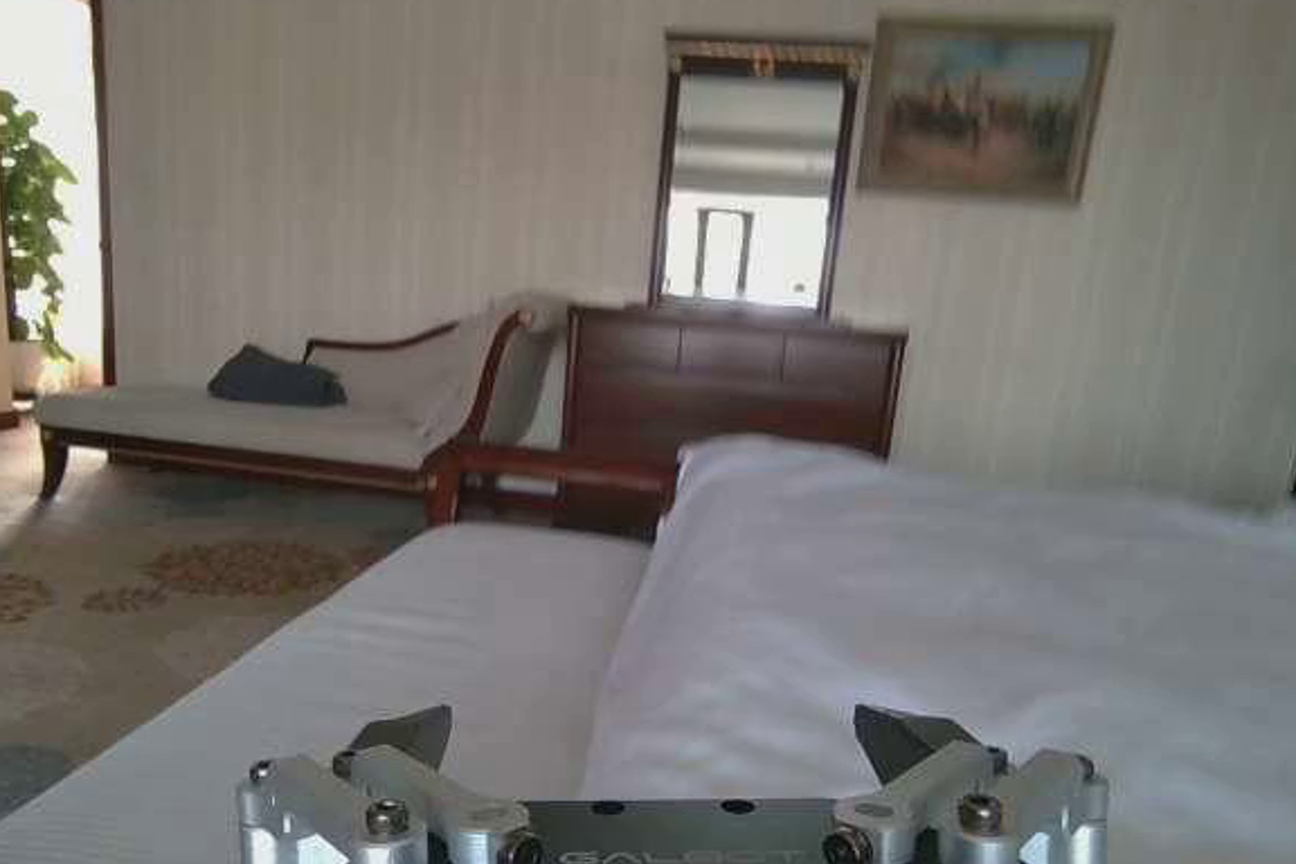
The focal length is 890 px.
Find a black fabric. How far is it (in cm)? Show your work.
Position in the image: (255, 374)
Edge pixels: (218, 371), (337, 380)
Size in pixels = sqrt((337 - 218)^2 + (380 - 371)^2) = 119 px
True size ≈ 44.8 cm
Distance from the camera = focal length * true size / size in pixels = 890 * 44.8 / 119 = 335.1 cm
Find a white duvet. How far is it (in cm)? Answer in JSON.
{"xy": [1139, 633], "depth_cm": 74.7}
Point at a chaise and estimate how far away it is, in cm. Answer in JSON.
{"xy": [460, 383], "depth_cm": 299.0}
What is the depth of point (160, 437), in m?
3.119
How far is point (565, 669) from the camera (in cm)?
101.8
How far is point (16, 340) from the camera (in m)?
4.706
